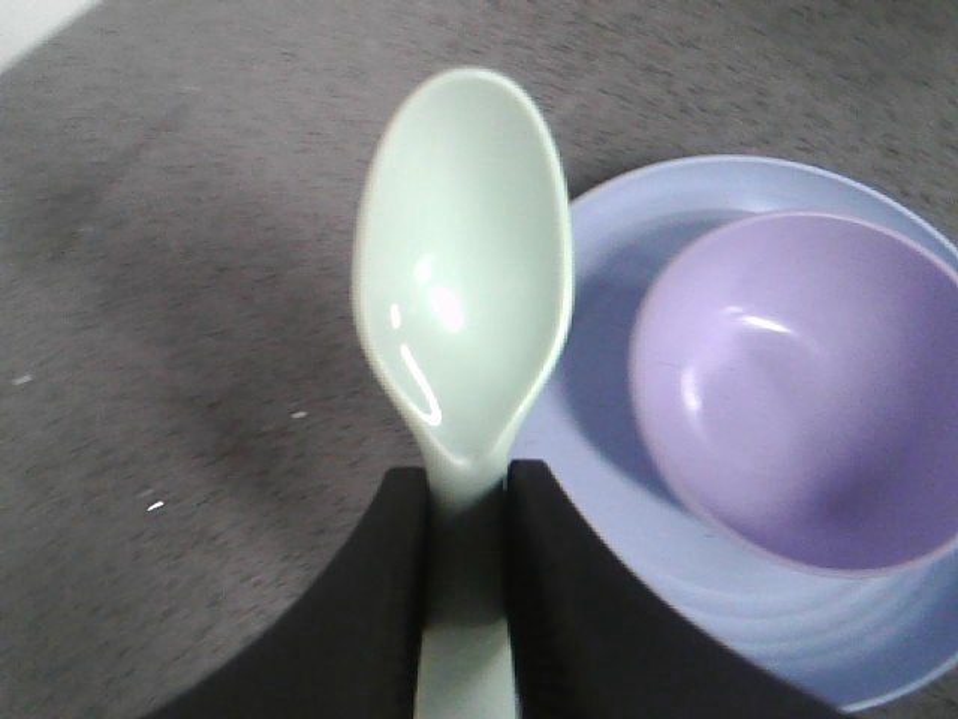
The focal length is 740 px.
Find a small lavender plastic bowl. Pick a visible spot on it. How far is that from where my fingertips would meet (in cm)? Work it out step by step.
Where the fingertips would meet: at (463, 511), depth ≈ 12.0 cm
Small lavender plastic bowl: at (794, 367), depth ≈ 31.4 cm
Forward = object depth - fingertip depth = 31.4 - 12.0 = 19.4 cm
Right of the fingertips ≈ 14.0 cm
Down from the fingertips ≈ -1.3 cm
Distance = sqrt(forward^2 + right^2 + down^2) = sqrt(19.4^2 + 14.0^2 + (-1.3)^2) = 24.0 cm
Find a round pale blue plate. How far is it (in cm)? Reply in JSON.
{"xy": [859, 643], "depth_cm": 27.2}
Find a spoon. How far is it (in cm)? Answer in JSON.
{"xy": [464, 235], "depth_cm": 13.3}
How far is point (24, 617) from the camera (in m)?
0.30
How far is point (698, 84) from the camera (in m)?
0.38
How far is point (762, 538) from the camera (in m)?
0.27
